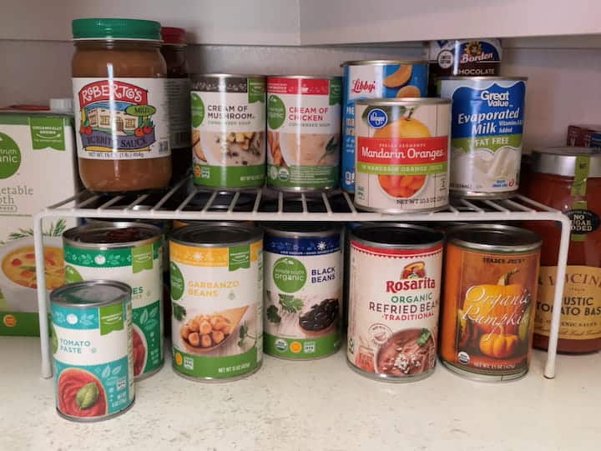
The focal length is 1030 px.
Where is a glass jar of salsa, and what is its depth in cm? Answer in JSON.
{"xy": [120, 105], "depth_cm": 79.0}
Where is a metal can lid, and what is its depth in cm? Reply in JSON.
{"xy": [112, 235], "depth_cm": 82.8}
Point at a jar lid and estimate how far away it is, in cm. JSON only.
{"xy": [115, 29], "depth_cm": 77.8}
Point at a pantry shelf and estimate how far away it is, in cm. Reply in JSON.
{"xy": [285, 208], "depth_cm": 85.8}
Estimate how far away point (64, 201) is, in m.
0.829
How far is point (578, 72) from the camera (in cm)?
95.6
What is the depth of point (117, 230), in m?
0.835
